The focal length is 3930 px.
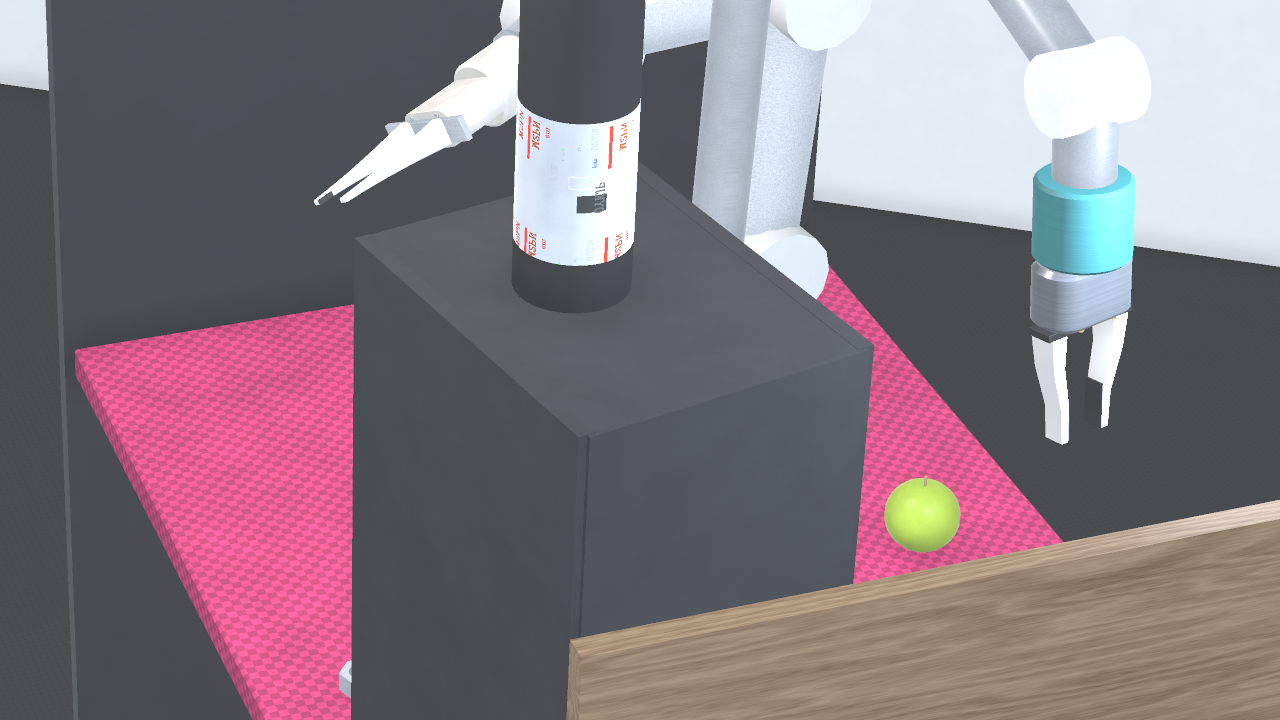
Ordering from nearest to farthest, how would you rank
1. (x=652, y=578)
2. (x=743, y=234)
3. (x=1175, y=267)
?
1. (x=652, y=578)
2. (x=743, y=234)
3. (x=1175, y=267)

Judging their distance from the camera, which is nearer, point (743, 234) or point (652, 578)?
point (652, 578)

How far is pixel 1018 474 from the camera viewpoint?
532.1cm

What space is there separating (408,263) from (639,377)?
0.738ft

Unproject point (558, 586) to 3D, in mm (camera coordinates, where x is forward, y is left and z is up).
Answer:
(2784, 58, -161)

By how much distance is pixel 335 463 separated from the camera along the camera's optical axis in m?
3.55

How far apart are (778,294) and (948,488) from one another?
634 millimetres

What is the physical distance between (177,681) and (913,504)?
2.916ft

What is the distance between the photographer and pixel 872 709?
251.1 centimetres

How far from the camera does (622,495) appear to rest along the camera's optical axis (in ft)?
9.01

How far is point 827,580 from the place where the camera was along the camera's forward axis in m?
2.91

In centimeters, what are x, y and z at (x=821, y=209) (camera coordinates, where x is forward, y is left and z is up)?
(592.1, -27.4, 22.7)

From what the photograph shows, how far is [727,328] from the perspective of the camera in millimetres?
2834

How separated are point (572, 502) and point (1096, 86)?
48.3 centimetres

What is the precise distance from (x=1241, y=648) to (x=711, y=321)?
1.548ft

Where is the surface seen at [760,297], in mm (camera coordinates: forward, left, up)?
(2873, -88, 46)

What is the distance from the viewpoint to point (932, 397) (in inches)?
145.46

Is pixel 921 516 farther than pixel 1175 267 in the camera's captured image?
No

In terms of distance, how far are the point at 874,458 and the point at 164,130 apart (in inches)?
28.30

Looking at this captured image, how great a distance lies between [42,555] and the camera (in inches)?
199.08

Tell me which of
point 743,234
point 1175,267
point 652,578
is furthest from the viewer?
point 1175,267

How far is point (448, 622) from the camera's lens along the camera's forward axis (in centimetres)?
295.3

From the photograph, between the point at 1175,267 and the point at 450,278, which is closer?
the point at 450,278
